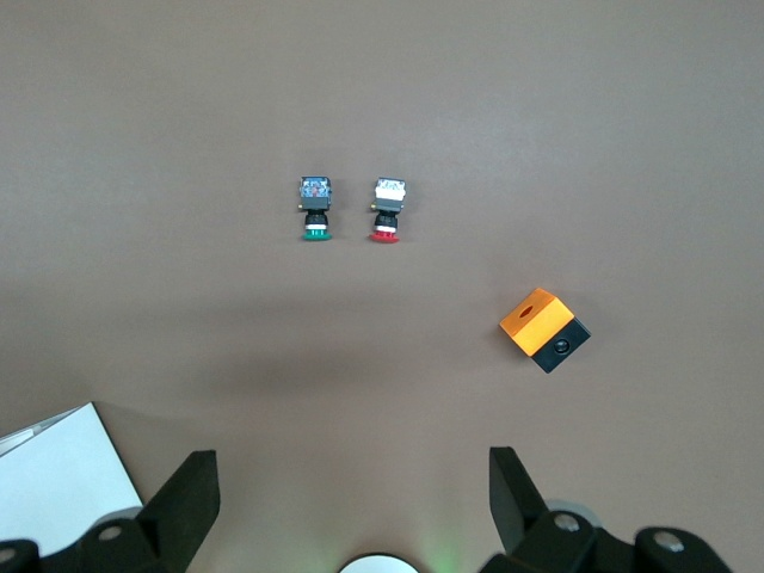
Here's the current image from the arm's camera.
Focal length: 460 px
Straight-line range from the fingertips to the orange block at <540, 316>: 16.7 inches.
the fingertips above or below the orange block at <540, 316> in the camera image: Below.
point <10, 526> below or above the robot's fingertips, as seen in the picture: Below.
